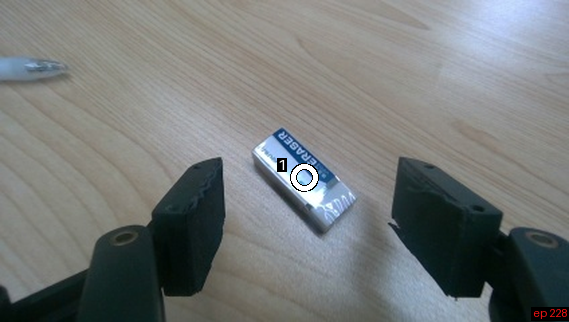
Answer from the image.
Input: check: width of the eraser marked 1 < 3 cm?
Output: Yes.
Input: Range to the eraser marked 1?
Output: Approximately 11.5 cm.
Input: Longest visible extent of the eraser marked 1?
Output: Approximately 4.3 cm.
